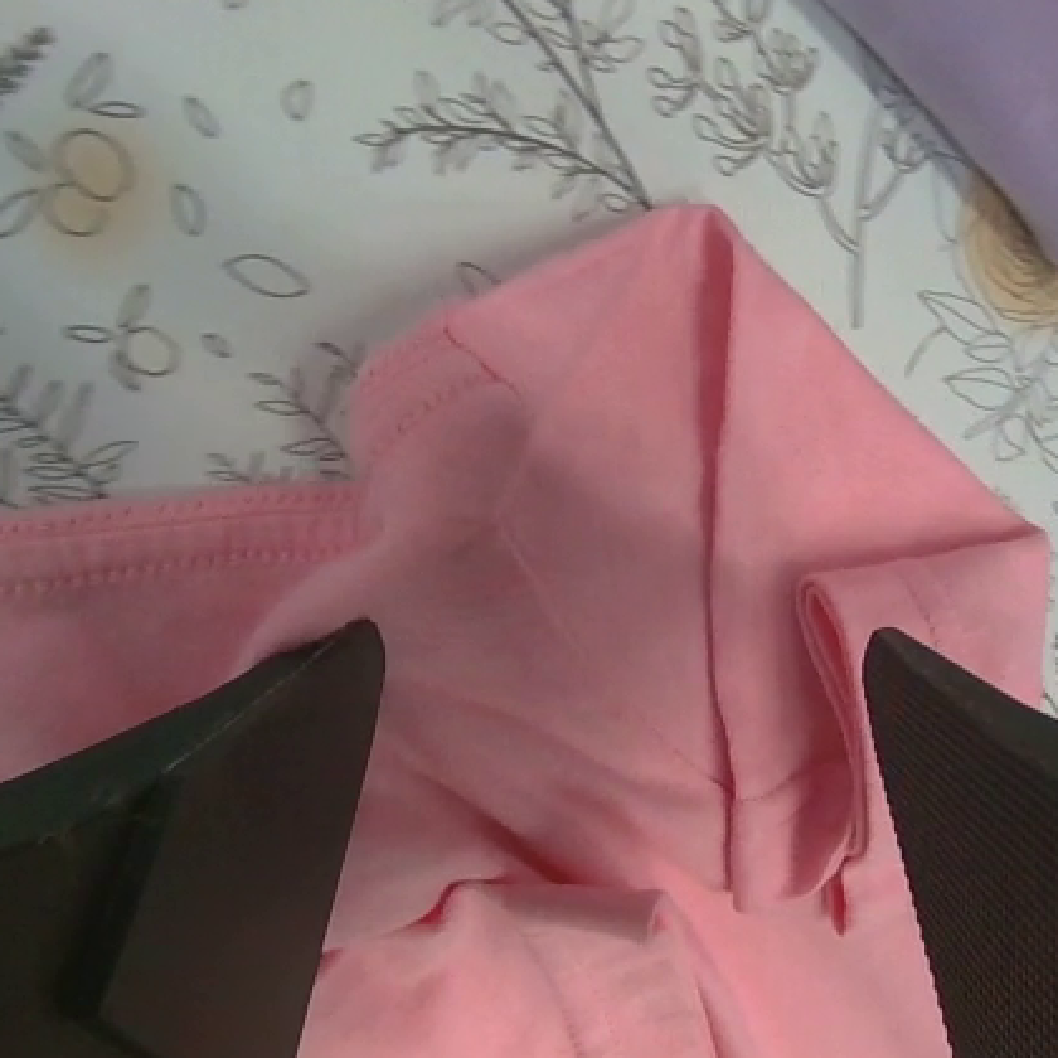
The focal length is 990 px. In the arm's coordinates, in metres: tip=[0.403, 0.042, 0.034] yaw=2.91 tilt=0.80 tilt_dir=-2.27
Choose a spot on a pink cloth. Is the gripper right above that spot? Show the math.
Pink cloth: pixel (628, 532)
Where the gripper would land: (574, 623)
Error right in the image ≈ 0.010 m
Error up in the image ≈ 0.015 m
Image right, in the arm's axes = (cos(yaw), sin(yaw)) = (cos(2.91), sin(2.91)) = (-0.973, 0.230)
Image up, in the arm's axes = (-sin(yaw), cos(yaw)) = (-0.230, -0.973)
Move = error right × image right + error up × image up = 0.010 × (-0.973, 0.230) + 0.015 × (-0.230, -0.973) = (-0.013, -0.012) m
Target = tip + move = (0.403, 0.042) + (-0.013, -0.012) = (0.390, 0.030) m
Length of the move = √((-0.013)² + (-0.012)²) = 0.018 m
Lined up (within 0.02 m)? 0.018 < 0.02, so yes
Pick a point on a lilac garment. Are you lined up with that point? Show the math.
Lilac garment: pixel (1013, 23)
Where the gripper would land: (574, 623)
Error right in the image ≈ 0.064 m
Error up in the image ≈ 0.095 m
Image right, in the arm's axes = (cos(yaw), sin(yaw)) = (cos(2.91), sin(2.91)) = (-0.973, 0.230)
Image up, in the arm's axes = (-sin(yaw), cos(yaw)) = (-0.230, -0.973)
Move = error right × image right + error up × image up = 0.064 × (-0.973, 0.230) + 0.095 × (-0.230, -0.973) = (-0.084, -0.078) m
Target = tip + move = (0.403, 0.042) + (-0.084, -0.078) = (0.319, -0.036) m
Length of the move = √((-0.084)² + (-0.078)²) = 0.115 m
Lined up (within 0.02 m)? 0.115 ≥ 0.02, so no
